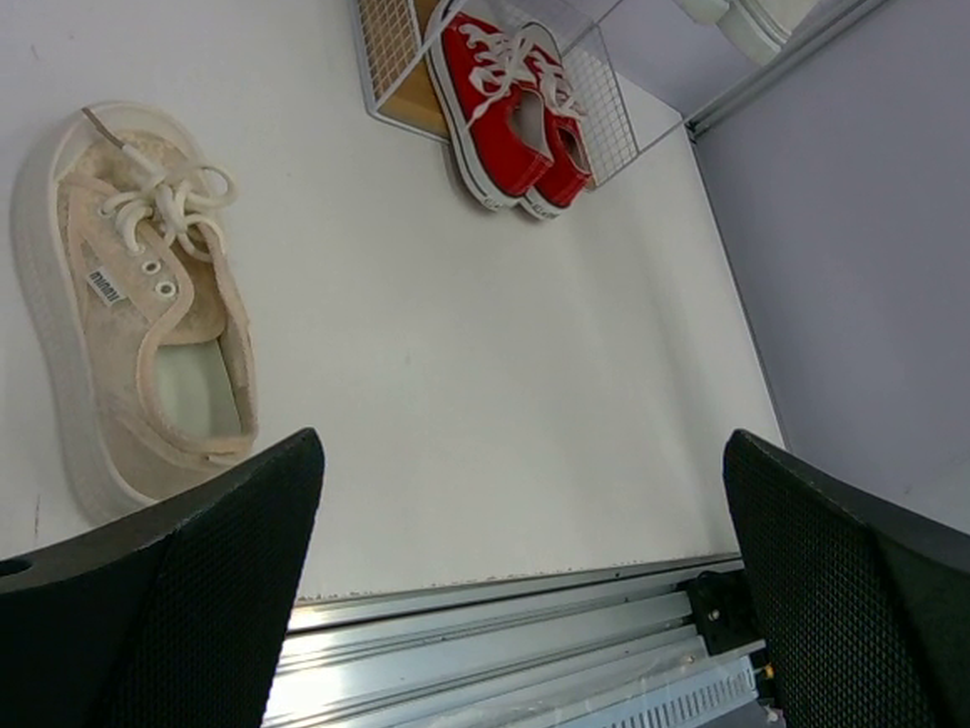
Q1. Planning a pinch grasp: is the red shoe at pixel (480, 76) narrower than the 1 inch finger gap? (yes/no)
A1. no

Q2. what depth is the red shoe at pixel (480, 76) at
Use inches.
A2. ~24.0 inches

